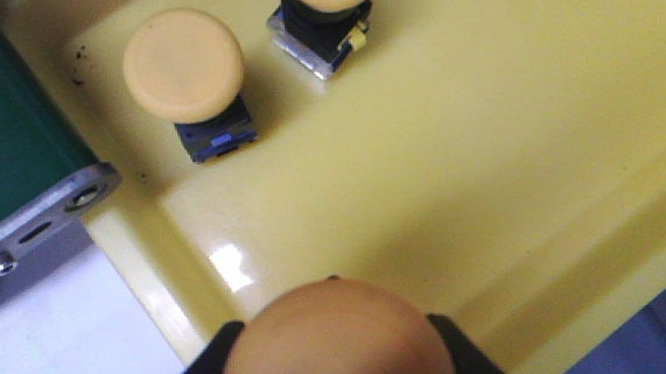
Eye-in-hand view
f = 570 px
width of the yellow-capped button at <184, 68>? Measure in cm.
Probably around 3.7 cm.
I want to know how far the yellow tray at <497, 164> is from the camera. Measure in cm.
That's 26.7 cm.
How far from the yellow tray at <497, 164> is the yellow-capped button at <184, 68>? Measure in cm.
15.1 cm or so.
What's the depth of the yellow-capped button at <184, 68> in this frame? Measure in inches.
It's about 7.2 in away.
